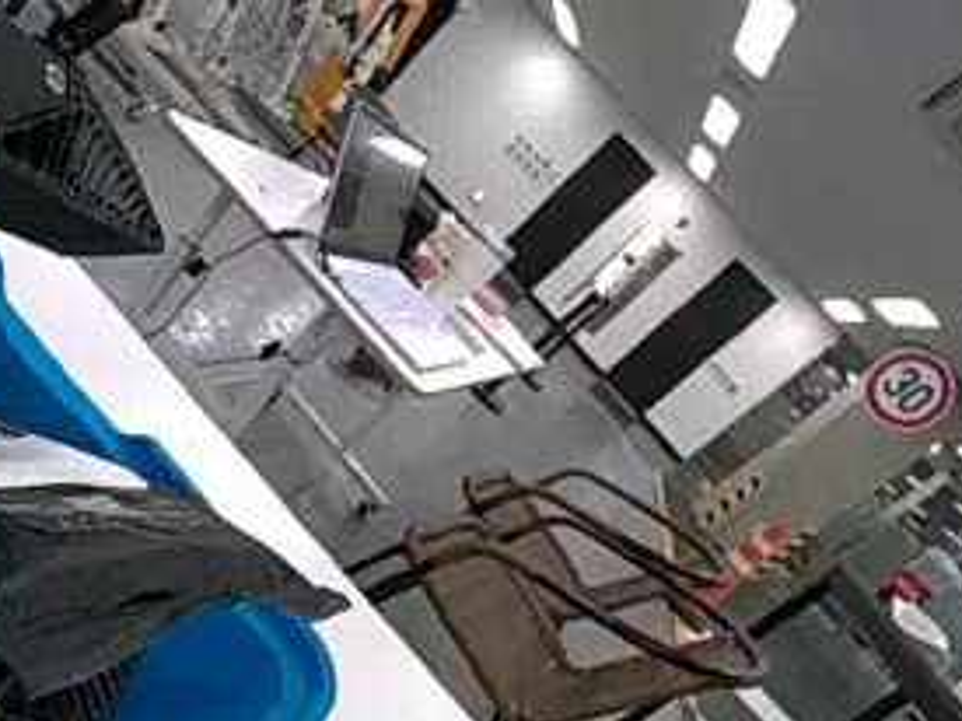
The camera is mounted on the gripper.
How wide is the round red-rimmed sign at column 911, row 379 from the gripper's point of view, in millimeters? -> 448 millimeters.
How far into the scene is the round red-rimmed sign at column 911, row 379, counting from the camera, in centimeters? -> 424.9 centimeters.
